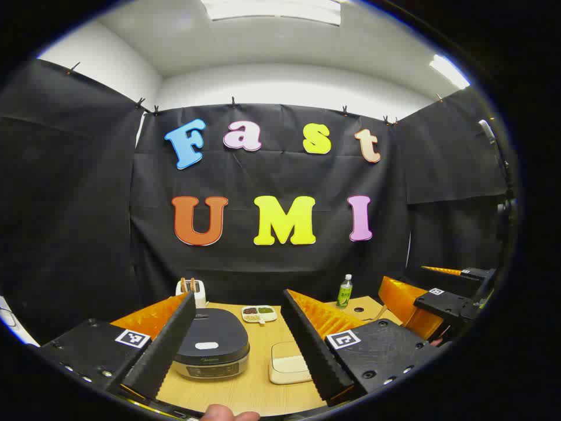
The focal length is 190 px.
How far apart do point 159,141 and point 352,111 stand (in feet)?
4.338

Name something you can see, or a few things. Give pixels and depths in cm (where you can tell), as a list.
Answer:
- cream container (288, 368)
- green bottle (345, 291): 73.1 cm
- divided snack dish (259, 314): 68.8 cm
- wooden table (246, 392)

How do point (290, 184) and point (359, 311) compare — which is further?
point (290, 184)

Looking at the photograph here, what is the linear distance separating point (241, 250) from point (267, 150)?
0.615m

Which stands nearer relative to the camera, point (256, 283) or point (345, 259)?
point (256, 283)

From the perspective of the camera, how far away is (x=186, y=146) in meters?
0.884

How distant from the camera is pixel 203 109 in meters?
0.919

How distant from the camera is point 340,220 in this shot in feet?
3.276

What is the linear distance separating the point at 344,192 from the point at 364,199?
132 millimetres

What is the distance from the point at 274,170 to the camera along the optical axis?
3.159 ft

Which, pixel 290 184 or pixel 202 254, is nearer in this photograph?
pixel 202 254

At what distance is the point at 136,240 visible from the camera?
773 millimetres

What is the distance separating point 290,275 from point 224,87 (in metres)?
1.533

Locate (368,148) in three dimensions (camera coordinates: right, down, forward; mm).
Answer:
(572, -433, 1027)

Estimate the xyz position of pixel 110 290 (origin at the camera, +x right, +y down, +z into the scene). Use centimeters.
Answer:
(-82.8, 46.8, 55.5)

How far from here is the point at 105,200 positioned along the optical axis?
0.610 meters

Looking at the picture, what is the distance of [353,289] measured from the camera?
96.1cm

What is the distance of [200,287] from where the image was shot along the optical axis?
26.40 inches
